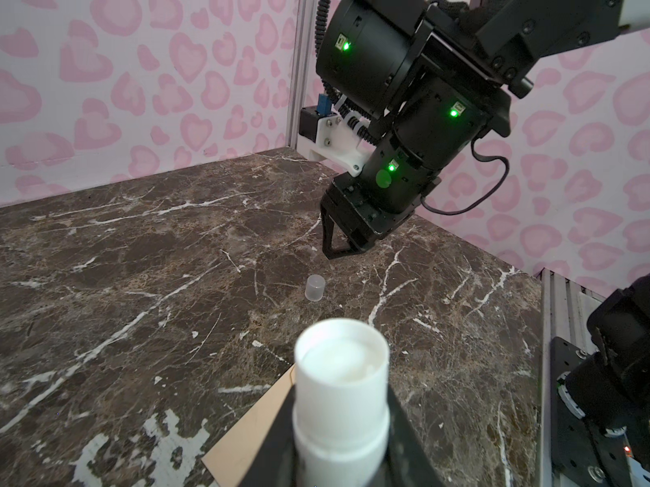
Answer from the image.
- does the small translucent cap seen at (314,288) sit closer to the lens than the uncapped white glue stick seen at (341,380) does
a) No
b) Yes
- a)
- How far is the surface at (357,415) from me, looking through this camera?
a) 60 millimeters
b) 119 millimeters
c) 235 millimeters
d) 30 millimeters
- a)
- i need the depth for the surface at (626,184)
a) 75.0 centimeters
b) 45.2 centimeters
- b)
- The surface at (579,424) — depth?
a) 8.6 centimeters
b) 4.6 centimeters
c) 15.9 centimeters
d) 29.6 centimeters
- d)
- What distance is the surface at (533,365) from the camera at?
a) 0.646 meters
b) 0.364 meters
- b)
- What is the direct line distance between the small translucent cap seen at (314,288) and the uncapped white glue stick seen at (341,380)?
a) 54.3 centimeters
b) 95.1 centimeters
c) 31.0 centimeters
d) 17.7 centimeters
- c)
